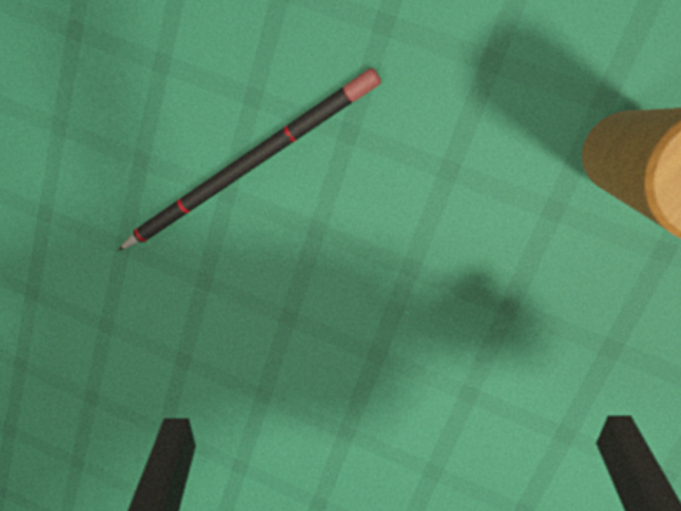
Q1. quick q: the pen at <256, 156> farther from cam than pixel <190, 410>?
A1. No

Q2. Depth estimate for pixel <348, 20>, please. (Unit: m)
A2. Approximately 0.208 m.

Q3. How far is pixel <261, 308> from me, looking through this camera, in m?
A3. 0.247 m from the camera.

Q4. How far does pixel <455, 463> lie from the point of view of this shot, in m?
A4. It's 0.240 m away.

